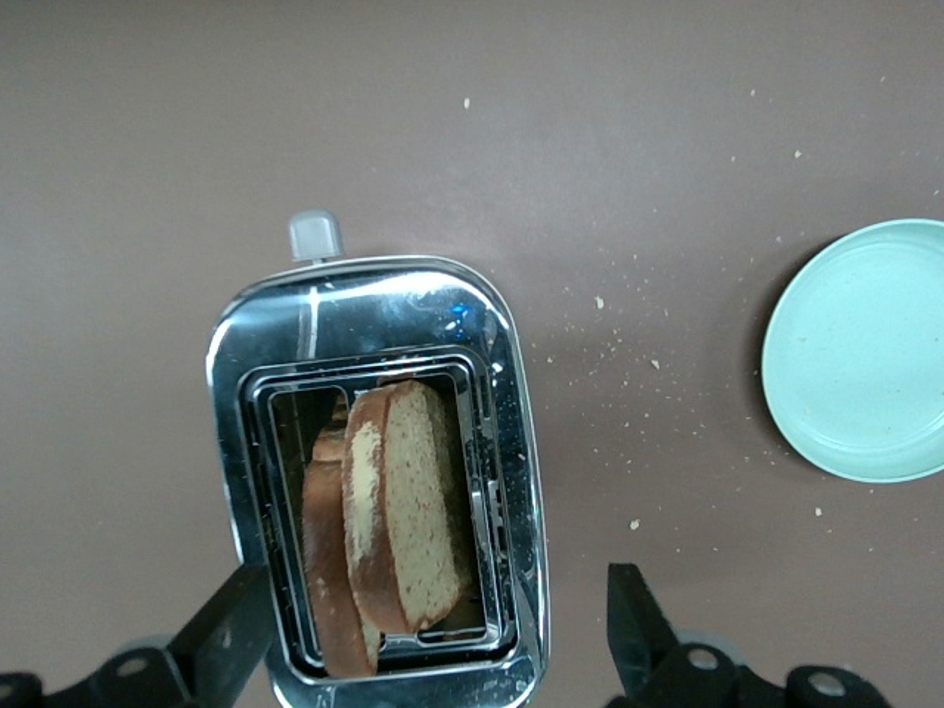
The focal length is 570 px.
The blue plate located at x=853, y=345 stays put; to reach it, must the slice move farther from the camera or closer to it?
farther
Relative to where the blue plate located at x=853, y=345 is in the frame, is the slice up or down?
down
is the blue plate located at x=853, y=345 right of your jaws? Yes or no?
yes
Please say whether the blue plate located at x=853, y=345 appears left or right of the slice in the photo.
right
